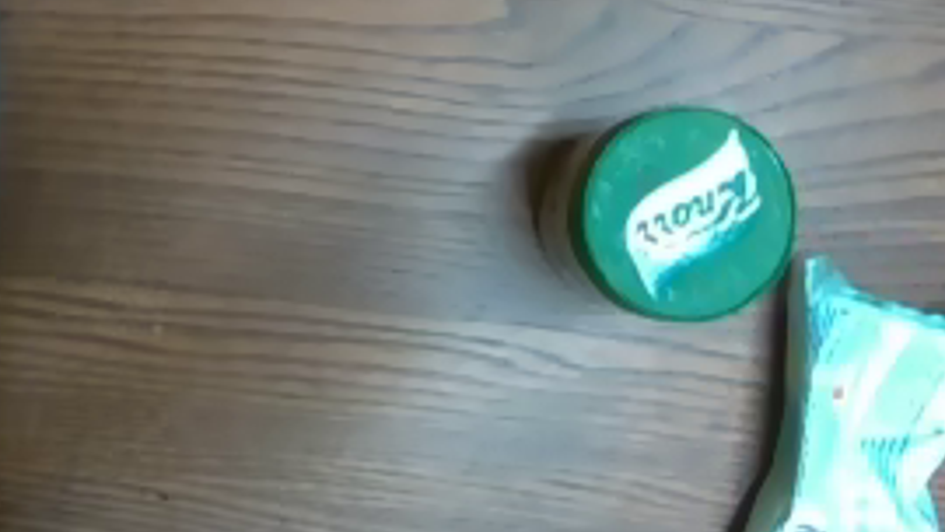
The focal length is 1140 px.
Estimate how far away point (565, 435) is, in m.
0.421
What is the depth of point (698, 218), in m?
0.335
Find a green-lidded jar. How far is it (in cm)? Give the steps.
Location: (666, 211)
Edge pixels: (668, 110), (668, 320)
Apparent size = 320 − 110 = 210 px
Real size ≈ 6.2 cm
Depth = focal length × real size ÷ apparent size = 1140 × 6.2 ÷ 210 = 33.7 cm
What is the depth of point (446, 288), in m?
0.422
